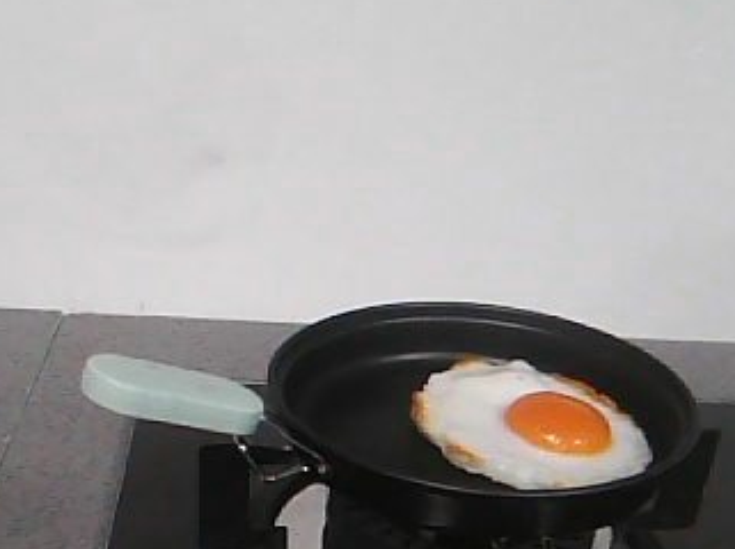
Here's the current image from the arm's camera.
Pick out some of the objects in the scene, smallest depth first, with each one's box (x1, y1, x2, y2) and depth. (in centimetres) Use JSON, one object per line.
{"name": "fried egg", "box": [412, 359, 653, 490], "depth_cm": 43.5}
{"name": "black frying pan", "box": [85, 302, 701, 538], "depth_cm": 48.2}

